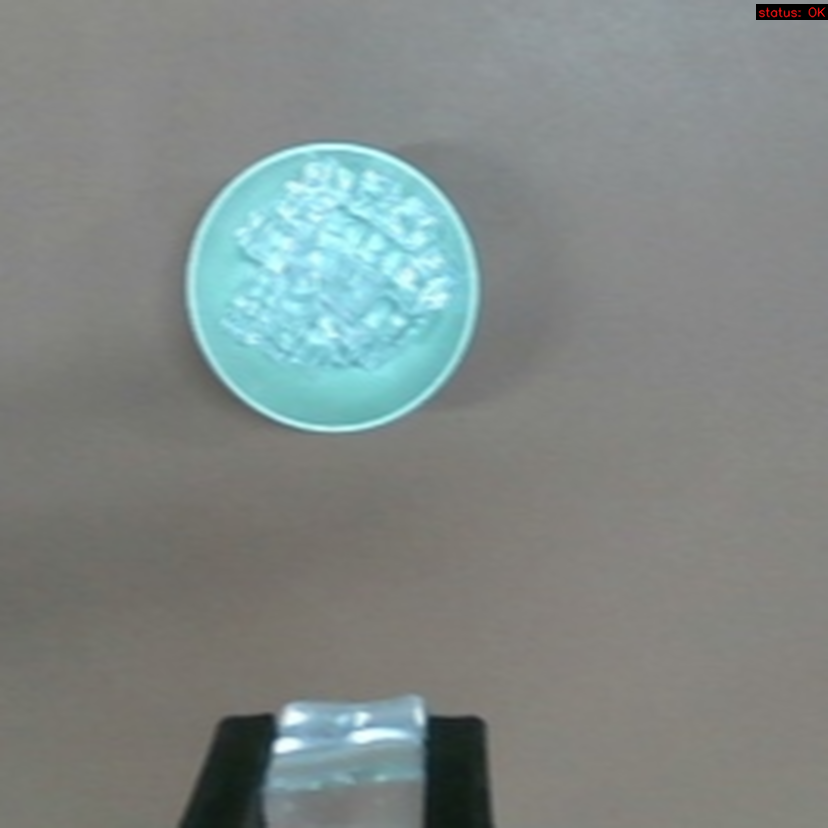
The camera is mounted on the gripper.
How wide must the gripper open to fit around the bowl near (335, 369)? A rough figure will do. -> 136mm.
